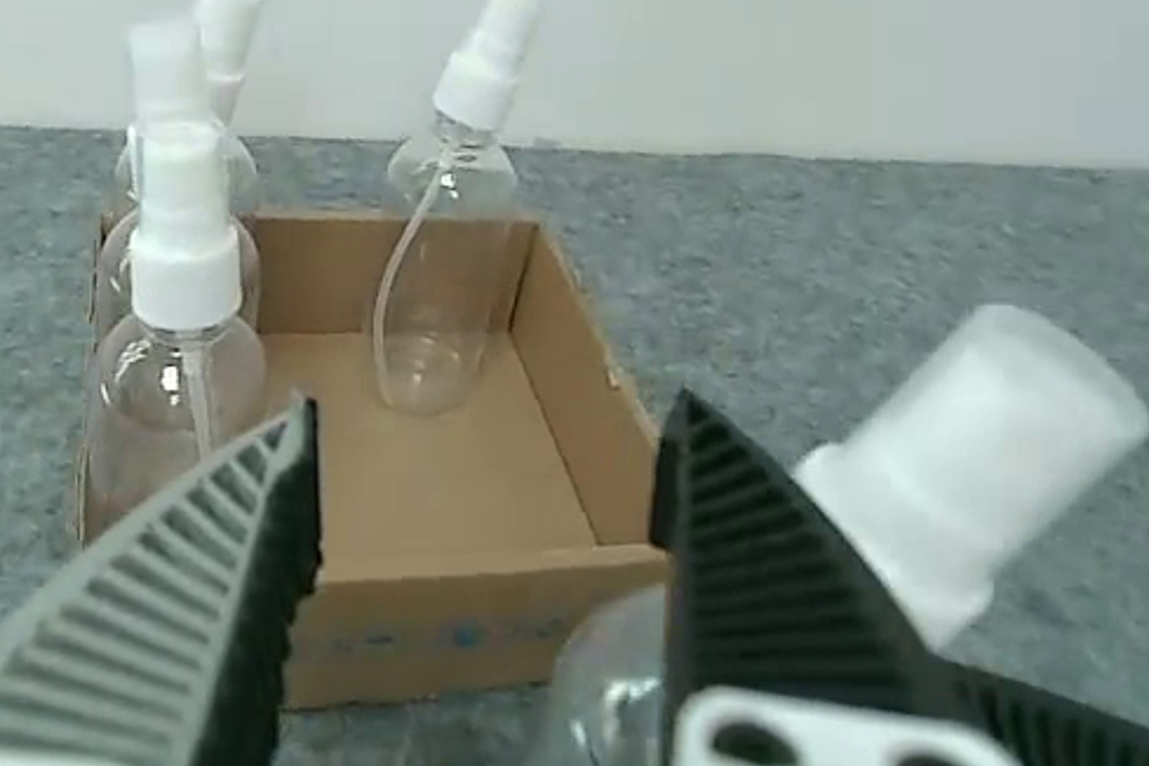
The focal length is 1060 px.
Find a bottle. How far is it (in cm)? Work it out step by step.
Position in the image: (452, 179)
Endpoints: (385, 191), (514, 207)
Apparent size = √((514 − 385)² + (207 − 191)²) = 130 px
True size ≈ 4.3 cm
Distance from the camera = focal length × true size / apparent size = 1060 × 4.3 / 130 = 35.1 cm
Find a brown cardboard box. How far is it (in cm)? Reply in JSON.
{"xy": [489, 520], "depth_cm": 34.3}
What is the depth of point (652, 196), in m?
0.540
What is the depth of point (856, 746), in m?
0.065
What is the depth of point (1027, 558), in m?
0.371
